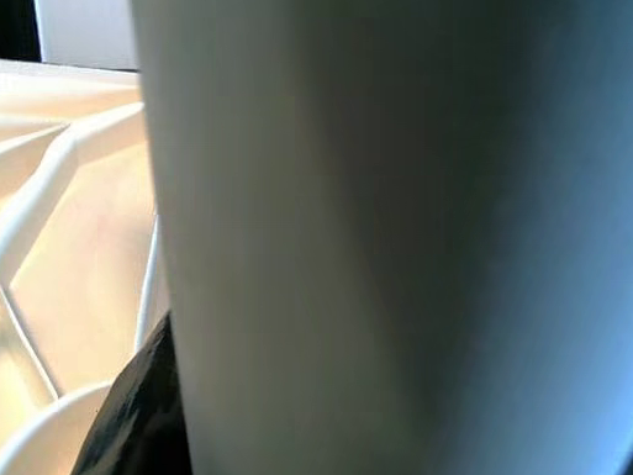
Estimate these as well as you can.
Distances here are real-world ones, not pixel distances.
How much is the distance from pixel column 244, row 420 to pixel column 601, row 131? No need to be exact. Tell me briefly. Around 4 centimeters.
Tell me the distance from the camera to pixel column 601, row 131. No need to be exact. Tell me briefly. Roughly 4 centimeters from the viewpoint.
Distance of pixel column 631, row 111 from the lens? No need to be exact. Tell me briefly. About 4 centimeters from the camera.
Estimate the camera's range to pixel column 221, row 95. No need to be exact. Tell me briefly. Close to 4 centimeters.
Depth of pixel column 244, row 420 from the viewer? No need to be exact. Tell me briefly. Its depth is about 5 centimeters.
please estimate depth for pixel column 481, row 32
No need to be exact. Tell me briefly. 3 centimeters.
